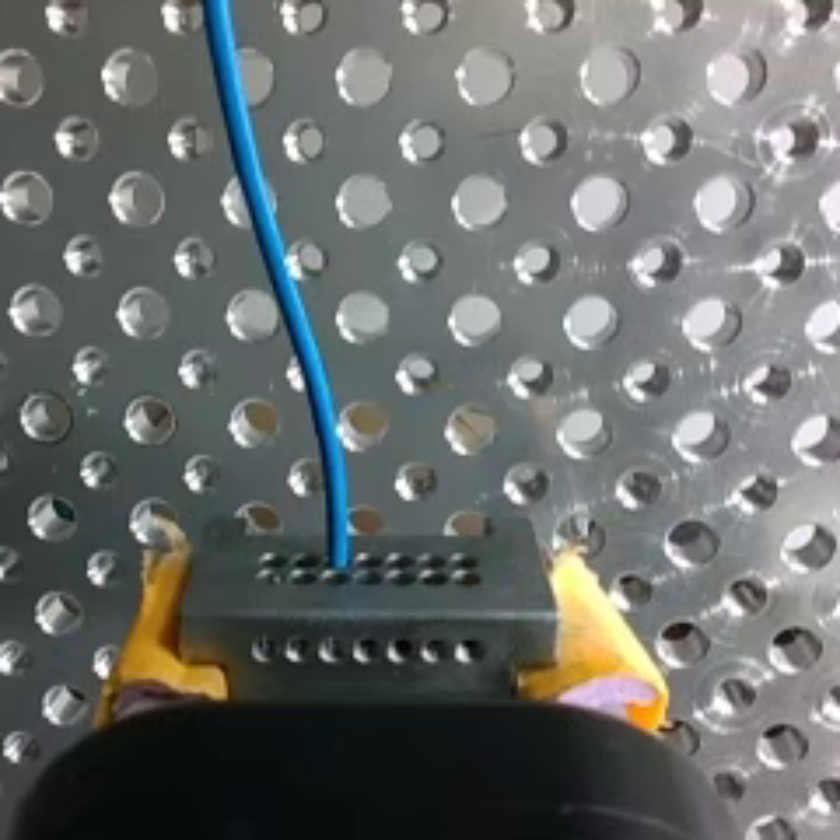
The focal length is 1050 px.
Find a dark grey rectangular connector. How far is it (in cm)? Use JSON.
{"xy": [421, 624], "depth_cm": 12.5}
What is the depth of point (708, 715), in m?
0.202
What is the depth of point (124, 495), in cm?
20.1
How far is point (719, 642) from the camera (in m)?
0.197
